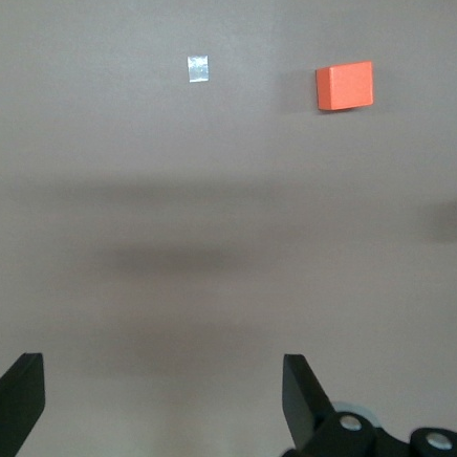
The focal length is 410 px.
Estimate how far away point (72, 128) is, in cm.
50.9
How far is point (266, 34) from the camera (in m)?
0.486
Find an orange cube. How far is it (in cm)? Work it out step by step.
Location: (344, 84)
Opposite edges: (318, 89), (372, 82)
Apparent size = √((372 - 318)² + (89 - 82)²) = 54 px
Physical size ≈ 6.0 cm
Depth = focal length × physical size / apparent size = 410 × 6.0 / 54 = 45.6 cm
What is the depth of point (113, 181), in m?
0.529
